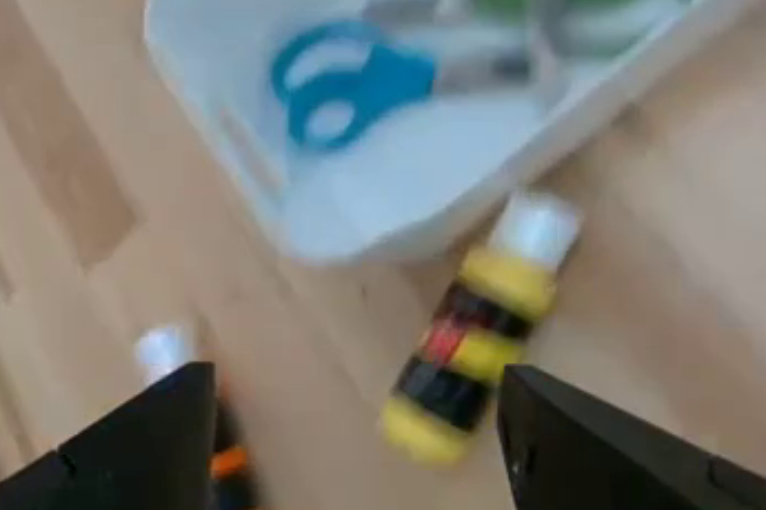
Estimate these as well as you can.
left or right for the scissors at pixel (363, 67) Right.
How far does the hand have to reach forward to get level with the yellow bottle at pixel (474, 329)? 13 centimetres.
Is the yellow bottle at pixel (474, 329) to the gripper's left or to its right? Right.
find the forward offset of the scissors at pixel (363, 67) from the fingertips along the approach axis 22 centimetres.
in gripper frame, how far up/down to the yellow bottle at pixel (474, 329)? 5 centimetres down.
